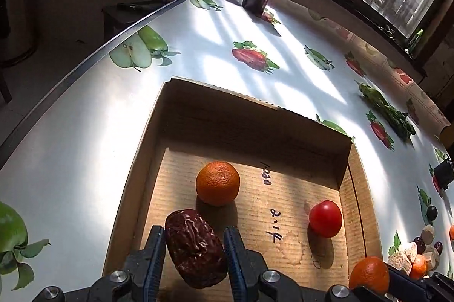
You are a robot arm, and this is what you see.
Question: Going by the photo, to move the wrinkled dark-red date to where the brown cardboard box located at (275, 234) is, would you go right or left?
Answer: right

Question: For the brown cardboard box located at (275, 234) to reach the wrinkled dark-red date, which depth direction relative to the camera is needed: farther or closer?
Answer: closer

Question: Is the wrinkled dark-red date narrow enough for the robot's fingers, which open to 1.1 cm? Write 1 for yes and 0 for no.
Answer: 0

